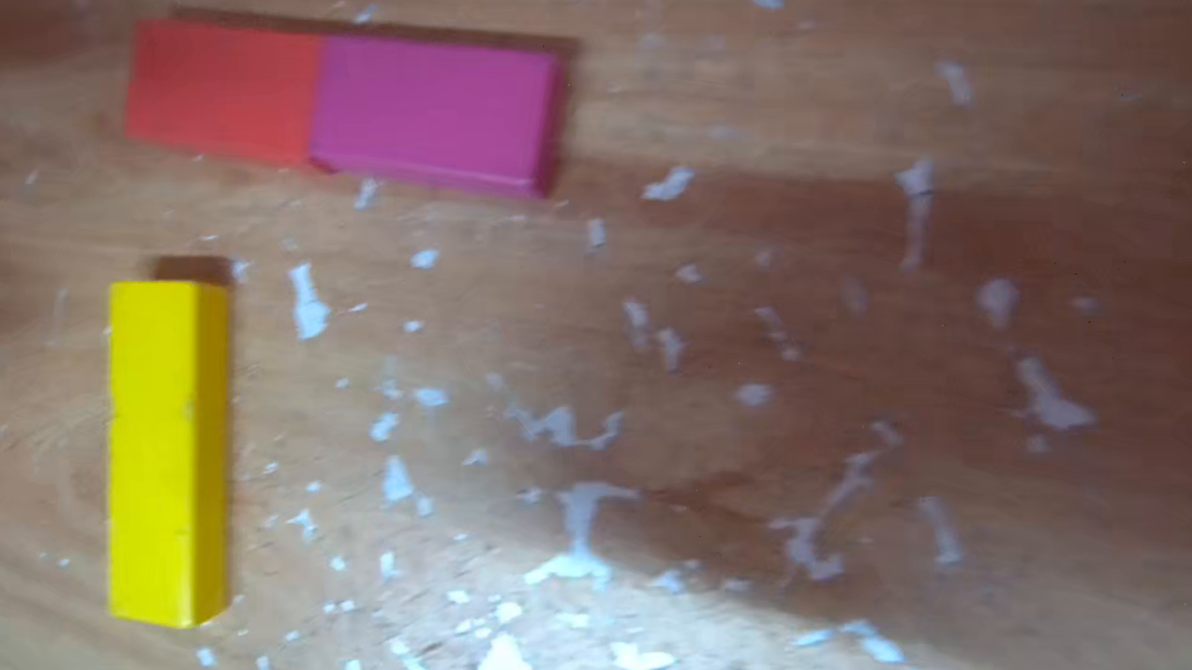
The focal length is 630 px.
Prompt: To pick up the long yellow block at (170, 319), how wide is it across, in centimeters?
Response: Maybe 3.3 cm.

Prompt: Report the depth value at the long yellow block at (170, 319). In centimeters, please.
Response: About 17.6 cm from the camera.

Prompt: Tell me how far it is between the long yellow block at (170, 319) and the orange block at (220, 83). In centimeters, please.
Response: Close to 6.1 cm.

